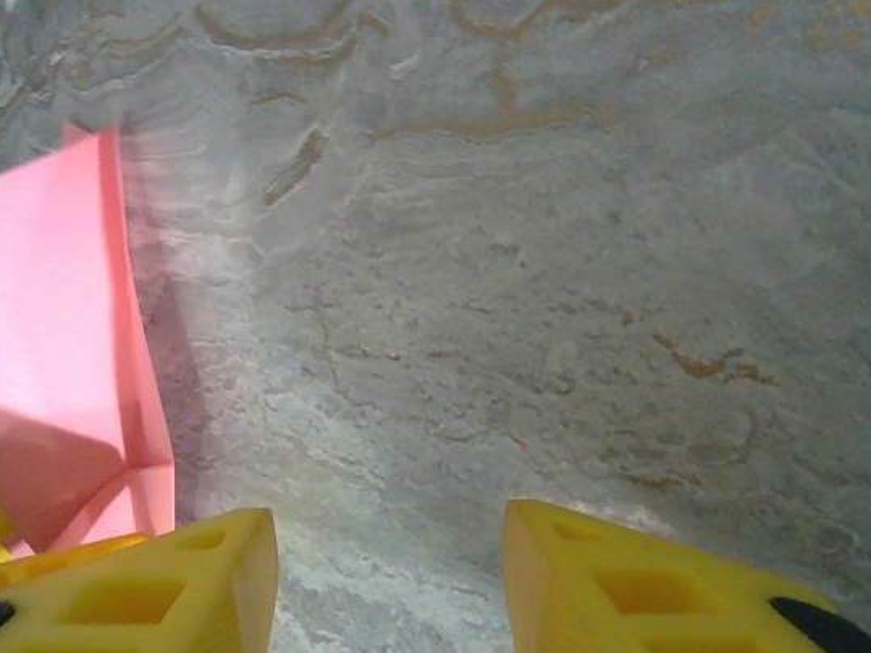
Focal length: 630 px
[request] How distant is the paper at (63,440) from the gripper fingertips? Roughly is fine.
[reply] around 0.13 m
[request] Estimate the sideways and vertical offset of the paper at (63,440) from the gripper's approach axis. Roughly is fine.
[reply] left by 0.09 m; down by 0.04 m
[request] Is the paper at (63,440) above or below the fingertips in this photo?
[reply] above
